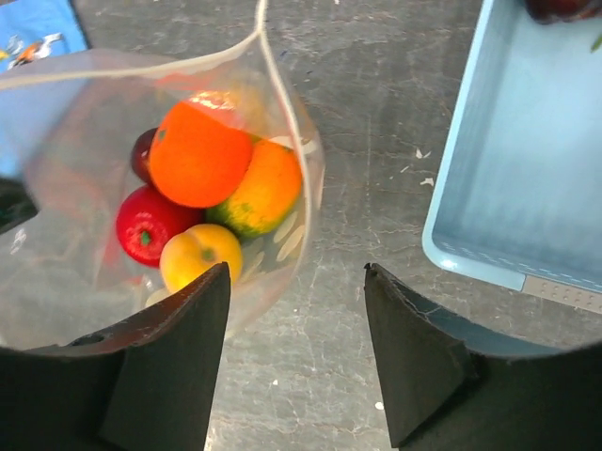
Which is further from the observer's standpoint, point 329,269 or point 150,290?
point 150,290

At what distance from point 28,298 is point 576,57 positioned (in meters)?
0.589

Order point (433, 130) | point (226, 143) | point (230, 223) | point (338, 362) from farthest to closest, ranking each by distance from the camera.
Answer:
point (338, 362), point (433, 130), point (230, 223), point (226, 143)

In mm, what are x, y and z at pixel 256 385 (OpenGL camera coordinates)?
(-43, -154, -354)

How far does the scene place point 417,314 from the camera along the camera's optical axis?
0.091 m

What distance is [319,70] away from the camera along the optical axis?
1.098 feet

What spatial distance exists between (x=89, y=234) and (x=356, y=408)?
0.329 m

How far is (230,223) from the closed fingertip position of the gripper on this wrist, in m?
0.139

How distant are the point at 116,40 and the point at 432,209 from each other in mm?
372

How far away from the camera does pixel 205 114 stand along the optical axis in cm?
24.1

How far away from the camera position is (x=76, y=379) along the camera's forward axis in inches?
1.90

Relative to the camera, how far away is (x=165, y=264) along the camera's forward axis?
26.5 centimetres

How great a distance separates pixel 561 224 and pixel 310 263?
8.13 inches

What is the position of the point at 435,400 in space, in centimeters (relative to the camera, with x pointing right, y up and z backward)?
(2.7, -3.4, -7.2)

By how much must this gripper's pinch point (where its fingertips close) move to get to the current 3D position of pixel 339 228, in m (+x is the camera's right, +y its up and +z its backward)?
(0.036, 0.015, -0.183)

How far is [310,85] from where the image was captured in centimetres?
33.7

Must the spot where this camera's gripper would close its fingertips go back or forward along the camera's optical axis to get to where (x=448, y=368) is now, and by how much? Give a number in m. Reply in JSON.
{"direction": "back", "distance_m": 0.084}

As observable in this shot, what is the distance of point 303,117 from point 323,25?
3.48 inches

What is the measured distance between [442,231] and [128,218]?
26.2 cm

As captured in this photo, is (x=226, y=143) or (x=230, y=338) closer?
(x=226, y=143)

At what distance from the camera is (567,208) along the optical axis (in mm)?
286

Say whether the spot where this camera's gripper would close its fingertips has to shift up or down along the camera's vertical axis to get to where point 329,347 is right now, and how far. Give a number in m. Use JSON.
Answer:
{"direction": "down", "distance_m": 0.094}

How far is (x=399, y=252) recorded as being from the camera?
32.0cm

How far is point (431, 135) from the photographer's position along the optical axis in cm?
31.2

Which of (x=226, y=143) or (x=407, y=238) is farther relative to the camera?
(x=407, y=238)

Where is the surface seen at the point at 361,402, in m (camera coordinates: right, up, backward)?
(0.055, -0.159, -0.329)

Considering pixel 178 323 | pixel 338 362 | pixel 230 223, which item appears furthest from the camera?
pixel 338 362
